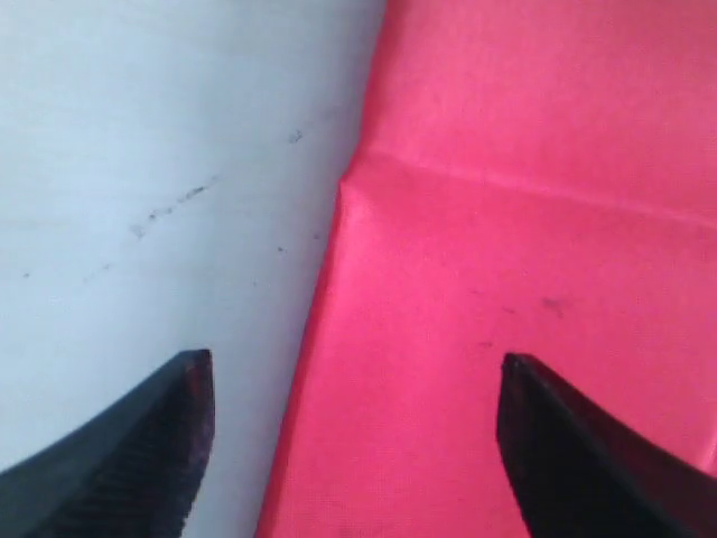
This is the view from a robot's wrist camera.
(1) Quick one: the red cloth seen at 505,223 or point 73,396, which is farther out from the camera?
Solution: The red cloth seen at 505,223 is farther.
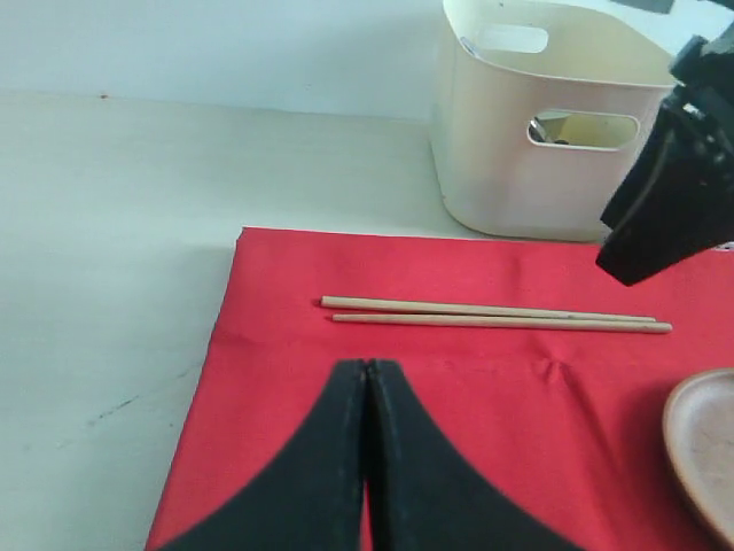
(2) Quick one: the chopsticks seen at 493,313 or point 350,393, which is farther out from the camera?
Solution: The chopsticks seen at 493,313 is farther.
